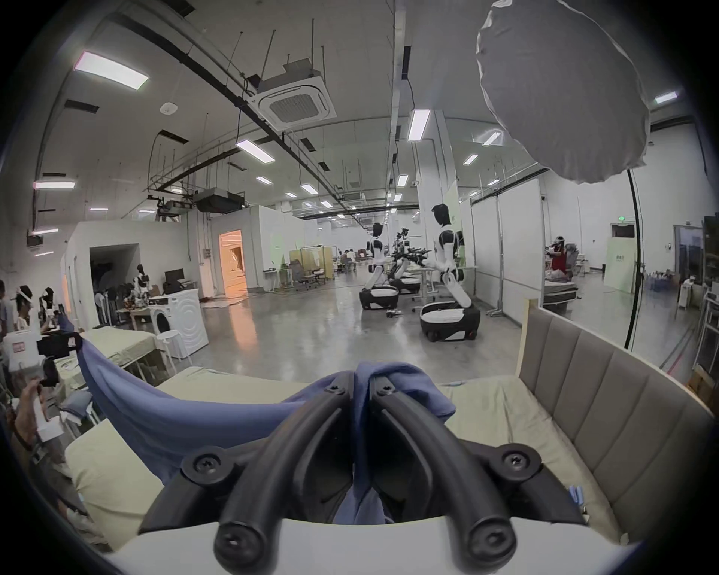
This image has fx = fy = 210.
### Compute the depth of the surface at 251,348 in camera coordinates.
Options: 3.87 m | 2.60 m | 1.75 m | 5.77 m
2.60 m

### Compute the depth of the surface at 533,262 in camera coordinates.
Options: 1.92 m | 4.16 m
1.92 m

### Compute the depth of the surface at 486,206 in camera coordinates.
Options: 0.85 m | 5.46 m | 1.58 m | 2.93 m
2.93 m

### Compute the depth of the surface at 327,104 in camera coordinates.
Options: 4.31 m | 2.28 m
2.28 m

